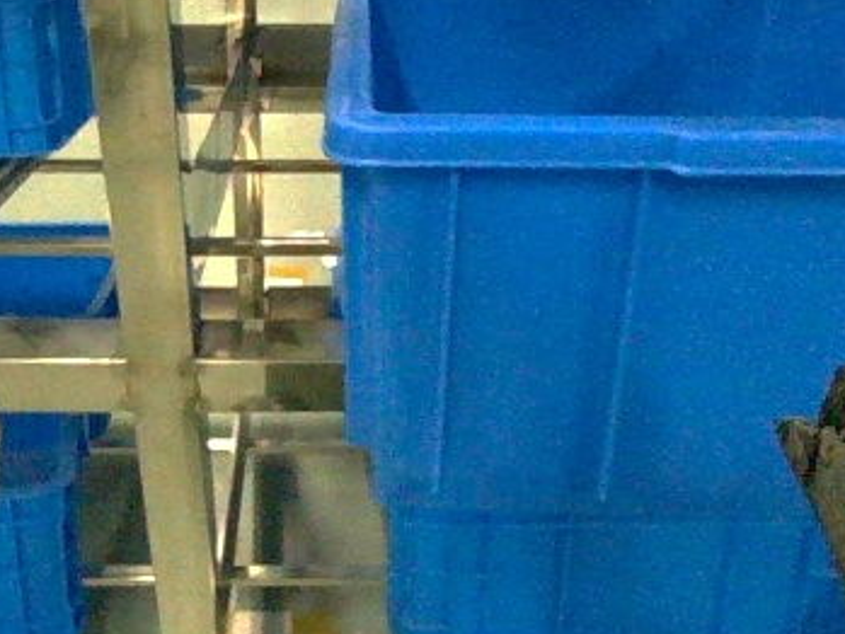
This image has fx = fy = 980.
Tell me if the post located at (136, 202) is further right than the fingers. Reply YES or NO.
NO

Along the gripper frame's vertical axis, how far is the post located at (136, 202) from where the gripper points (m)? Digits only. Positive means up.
-0.174

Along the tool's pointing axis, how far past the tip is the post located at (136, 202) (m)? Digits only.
0.333

